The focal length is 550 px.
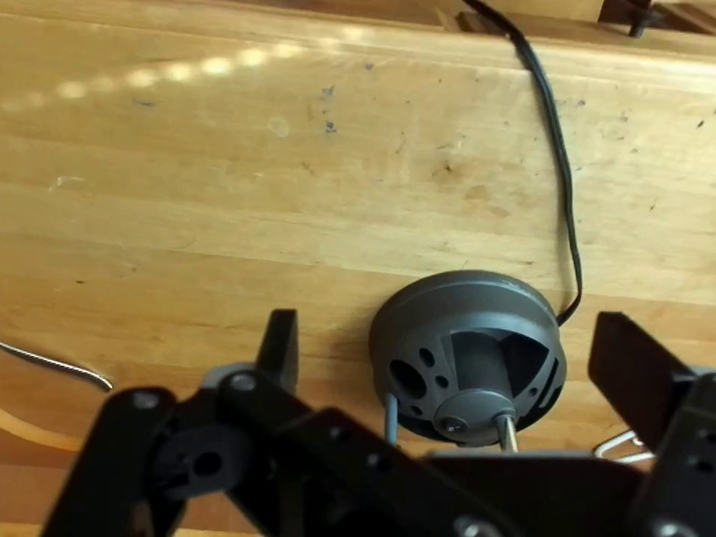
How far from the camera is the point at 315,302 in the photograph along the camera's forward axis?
0.487 metres

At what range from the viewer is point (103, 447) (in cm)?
9.2

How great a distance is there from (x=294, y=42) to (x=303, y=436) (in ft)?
1.039

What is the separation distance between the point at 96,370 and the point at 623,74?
0.526 meters

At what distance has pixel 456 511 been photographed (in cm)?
7.2

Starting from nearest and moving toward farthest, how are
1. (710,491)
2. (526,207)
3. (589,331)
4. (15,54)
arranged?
1. (710,491)
2. (15,54)
3. (526,207)
4. (589,331)

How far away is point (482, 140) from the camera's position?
15.43 inches

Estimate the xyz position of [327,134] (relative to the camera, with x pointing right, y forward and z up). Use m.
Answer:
(-0.022, 0.390, 0.095)

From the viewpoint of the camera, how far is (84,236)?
0.444m

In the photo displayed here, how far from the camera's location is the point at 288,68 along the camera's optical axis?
0.361m

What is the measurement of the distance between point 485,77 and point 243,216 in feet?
0.676

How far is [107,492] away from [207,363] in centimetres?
47.2

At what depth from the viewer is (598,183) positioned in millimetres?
413

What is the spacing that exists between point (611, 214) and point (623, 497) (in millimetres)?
384

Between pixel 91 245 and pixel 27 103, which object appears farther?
pixel 91 245

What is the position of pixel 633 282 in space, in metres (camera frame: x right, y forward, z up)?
(0.232, 0.470, -0.012)

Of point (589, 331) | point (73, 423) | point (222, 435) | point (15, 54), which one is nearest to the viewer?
point (222, 435)

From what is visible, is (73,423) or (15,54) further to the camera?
(73,423)

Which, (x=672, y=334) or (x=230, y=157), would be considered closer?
(x=230, y=157)

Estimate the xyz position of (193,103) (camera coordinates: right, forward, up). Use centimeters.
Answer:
(-11.4, 37.6, 11.5)

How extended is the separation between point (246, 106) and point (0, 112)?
17.6cm

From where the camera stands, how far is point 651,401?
0.432 ft

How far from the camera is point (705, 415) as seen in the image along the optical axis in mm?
100
